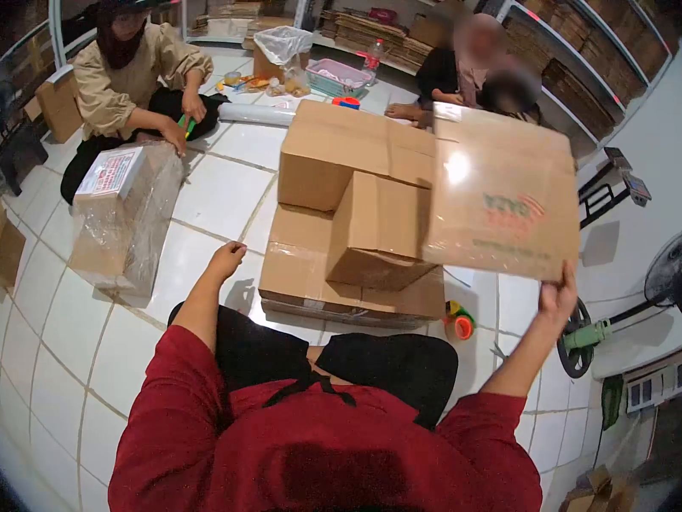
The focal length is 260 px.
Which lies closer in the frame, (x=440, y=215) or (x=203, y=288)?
(x=440, y=215)

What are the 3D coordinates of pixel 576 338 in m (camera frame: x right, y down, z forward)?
(1.116, 0.390, 0.813)

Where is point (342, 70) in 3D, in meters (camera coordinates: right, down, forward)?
(0.006, -0.987, 1.148)

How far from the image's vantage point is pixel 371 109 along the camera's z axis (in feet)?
3.874

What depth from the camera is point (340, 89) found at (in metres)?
1.109

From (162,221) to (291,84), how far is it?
910mm

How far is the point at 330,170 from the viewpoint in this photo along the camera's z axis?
1.696 feet

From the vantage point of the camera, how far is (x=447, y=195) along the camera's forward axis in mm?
365

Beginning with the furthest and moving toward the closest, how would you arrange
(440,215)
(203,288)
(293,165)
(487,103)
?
(487,103)
(293,165)
(203,288)
(440,215)

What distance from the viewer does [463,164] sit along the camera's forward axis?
0.364 metres

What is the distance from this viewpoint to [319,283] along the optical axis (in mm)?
555

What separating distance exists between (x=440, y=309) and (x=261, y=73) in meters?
1.279

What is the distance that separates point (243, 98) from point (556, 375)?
73.65 inches

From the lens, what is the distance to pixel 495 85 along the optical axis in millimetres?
1005

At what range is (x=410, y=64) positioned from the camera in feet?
3.690

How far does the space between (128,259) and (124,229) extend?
7.1 centimetres

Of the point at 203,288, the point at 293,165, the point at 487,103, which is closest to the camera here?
the point at 203,288

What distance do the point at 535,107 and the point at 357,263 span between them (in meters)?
1.697

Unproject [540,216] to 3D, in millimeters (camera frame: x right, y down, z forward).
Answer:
(315, -63, 324)

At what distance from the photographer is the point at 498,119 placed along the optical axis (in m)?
0.358

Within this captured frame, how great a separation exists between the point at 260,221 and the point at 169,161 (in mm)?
351
